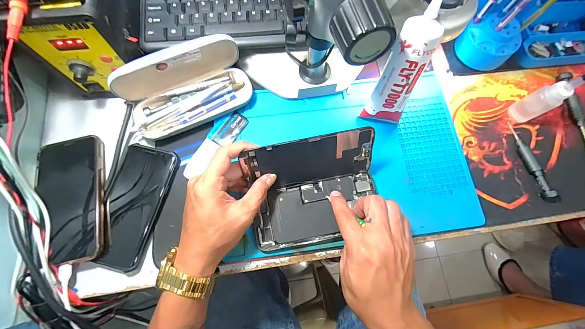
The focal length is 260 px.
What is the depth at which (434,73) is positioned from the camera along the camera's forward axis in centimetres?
40.3

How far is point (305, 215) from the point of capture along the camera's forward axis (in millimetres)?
332

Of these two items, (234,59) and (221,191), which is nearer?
(221,191)

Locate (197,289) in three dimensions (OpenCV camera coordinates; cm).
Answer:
(-9.9, 13.1, 27.4)

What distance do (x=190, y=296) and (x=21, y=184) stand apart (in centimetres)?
19.4

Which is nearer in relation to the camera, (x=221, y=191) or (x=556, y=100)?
(x=221, y=191)

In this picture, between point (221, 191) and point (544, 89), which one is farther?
point (544, 89)

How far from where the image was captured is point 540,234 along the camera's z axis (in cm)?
108.5

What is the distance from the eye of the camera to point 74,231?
339mm

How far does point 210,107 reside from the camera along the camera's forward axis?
1.214 feet

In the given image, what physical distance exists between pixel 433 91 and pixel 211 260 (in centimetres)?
38.4

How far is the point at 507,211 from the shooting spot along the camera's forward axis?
1.150 feet

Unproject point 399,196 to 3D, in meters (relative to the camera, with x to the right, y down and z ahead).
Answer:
(0.142, 0.042, 0.349)

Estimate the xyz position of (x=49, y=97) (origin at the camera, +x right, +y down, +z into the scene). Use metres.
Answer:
(-0.352, -0.097, 0.379)

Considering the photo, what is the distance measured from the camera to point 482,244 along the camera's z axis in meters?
1.024

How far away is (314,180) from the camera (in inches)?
13.41

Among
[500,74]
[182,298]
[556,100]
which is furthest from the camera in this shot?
[500,74]

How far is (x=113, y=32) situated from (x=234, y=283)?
0.432 meters

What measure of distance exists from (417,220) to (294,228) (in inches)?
6.36

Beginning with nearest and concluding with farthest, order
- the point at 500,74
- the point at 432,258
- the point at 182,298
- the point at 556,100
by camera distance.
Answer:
the point at 182,298, the point at 556,100, the point at 500,74, the point at 432,258

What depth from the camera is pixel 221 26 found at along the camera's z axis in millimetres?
356

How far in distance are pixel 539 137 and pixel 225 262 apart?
0.465 metres

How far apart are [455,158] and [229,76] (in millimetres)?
339
